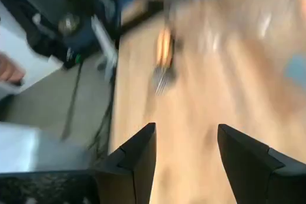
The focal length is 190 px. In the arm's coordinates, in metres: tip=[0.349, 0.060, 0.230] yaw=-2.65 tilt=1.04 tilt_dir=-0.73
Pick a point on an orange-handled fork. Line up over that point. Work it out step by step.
Orange-handled fork: at (163, 57)
Spot straight below the gripper: (261, 186)
Gap right in the picture ≈ -0.165 m
Gap up in the picture ≈ 0.320 m
Picture right, in the arm's axes = (cos(yaw), sin(yaw)) = (cos(-2.65), sin(-2.65)) = (-0.882, -0.472)
Picture up, in the arm's axes = (-sin(yaw), cos(yaw)) = (0.472, -0.882)
Move = gap right × picture right + gap up × picture up = -0.165 × (-0.882, -0.472) + 0.320 × (0.472, -0.882) = (0.297, -0.204) m
New position = tip + move = (0.349, 0.060) + (0.297, -0.204) = (0.646, -0.144) m
Length of the move = √(0.297² + (-0.204)²) = 0.360 m
Lined up before moving (within 0.02 m)? 0.360 ≥ 0.02, so no
